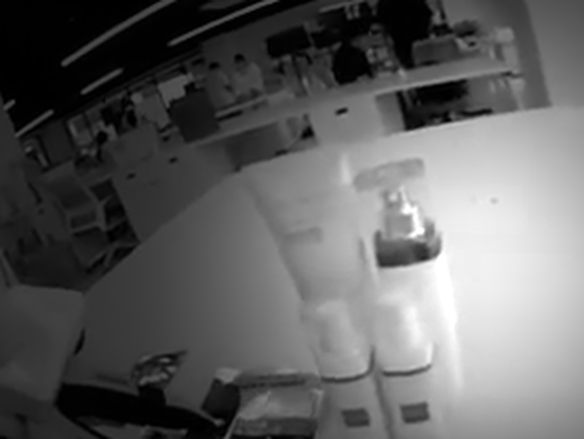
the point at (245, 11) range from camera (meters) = 5.31
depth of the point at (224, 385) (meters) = 0.37
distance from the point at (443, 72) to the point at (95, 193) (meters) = 2.78
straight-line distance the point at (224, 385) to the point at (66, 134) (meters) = 5.78
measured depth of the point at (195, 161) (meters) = 2.87
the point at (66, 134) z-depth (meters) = 5.21
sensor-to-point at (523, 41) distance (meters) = 2.32
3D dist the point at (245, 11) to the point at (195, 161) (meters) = 3.38
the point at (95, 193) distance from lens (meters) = 3.43
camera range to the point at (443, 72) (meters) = 2.51
